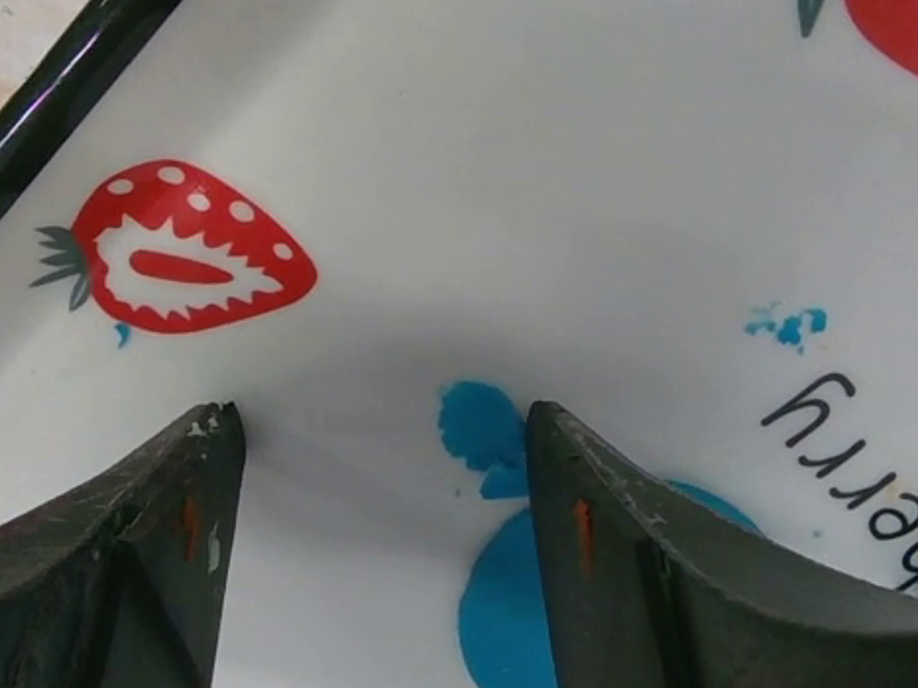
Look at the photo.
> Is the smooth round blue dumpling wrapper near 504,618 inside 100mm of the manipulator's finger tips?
Yes
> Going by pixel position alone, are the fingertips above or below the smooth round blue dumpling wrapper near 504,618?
Above
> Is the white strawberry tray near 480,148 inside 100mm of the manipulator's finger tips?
Yes
